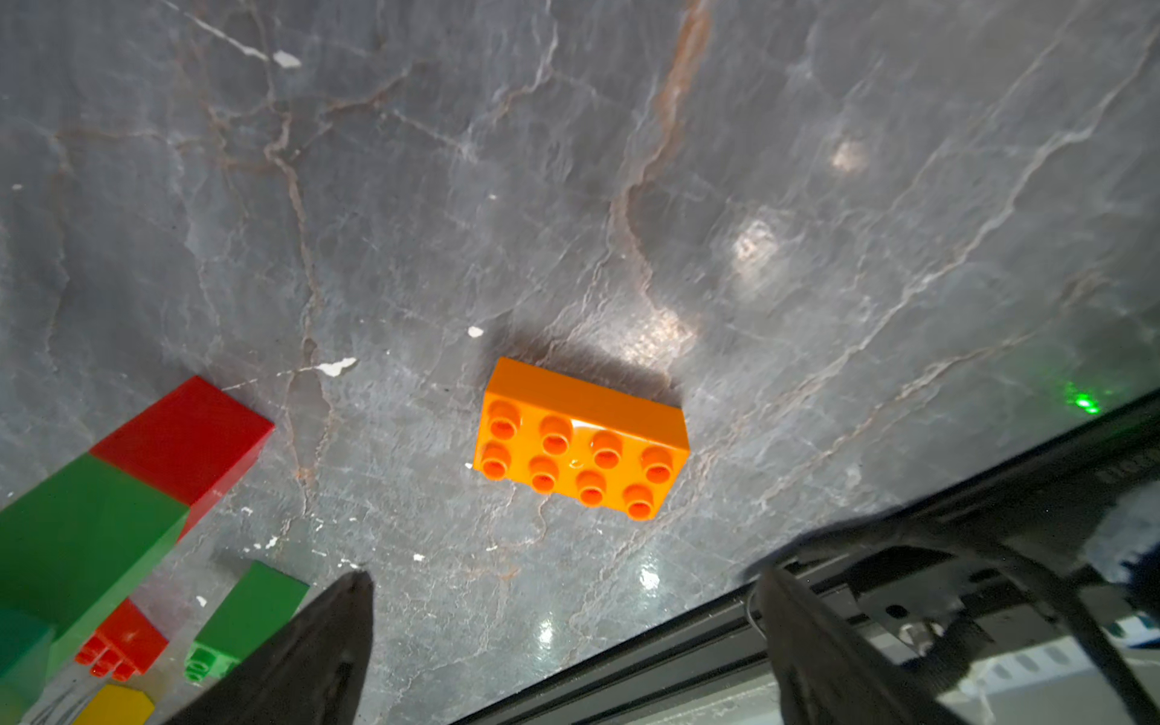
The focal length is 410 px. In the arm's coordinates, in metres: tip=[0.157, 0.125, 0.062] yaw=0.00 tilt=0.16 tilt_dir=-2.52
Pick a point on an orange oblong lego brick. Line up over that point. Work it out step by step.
Orange oblong lego brick: pixel (594, 444)
Spot straight below the gripper: (587, 462)
Offset right in the image ≈ 0.002 m
Offset up in the image ≈ 0.008 m
Image right, in the arm's axes = (cos(yaw), sin(yaw)) = (cos(0.00), sin(0.00)) = (1.000, 0.000)
Image up, in the arm's axes = (-sin(yaw), cos(yaw)) = (0.000, 1.000)
Move = offset right × image right + offset up × image up = 0.002 × (1.000, 0.000) + 0.008 × (0.000, 1.000) = (0.002, 0.008) m
Target = tip + move = (0.157, 0.125) + (0.002, 0.008) = (0.159, 0.133) m
Length of the move = √(0.002² + 0.008²) = 0.008 m
Lined up before moving (within 0.02 m)? 0.008 < 0.02, so yes
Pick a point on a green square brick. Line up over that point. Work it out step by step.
Green square brick: pixel (263, 600)
Spot straight below the gripper: (587, 462)
Offset right in the image ≈ -0.164 m
Offset up in the image ≈ -0.115 m
Image right, in the arm's axes = (cos(yaw), sin(yaw)) = (cos(0.00), sin(0.00)) = (1.000, 0.000)
Image up, in the arm's axes = (-sin(yaw), cos(yaw)) = (0.000, 1.000)
Move = offset right × image right + offset up × image up = -0.164 × (1.000, 0.000) + (-0.115) × (0.000, 1.000) = (-0.164, -0.115) m
Target = tip + move = (0.157, 0.125) + (-0.164, -0.115) = (-0.007, 0.010) m
Length of the move = √((-0.164)² + (-0.115)²) = 0.200 m
Lined up before moving (within 0.02 m)? 0.200 ≥ 0.02, so no
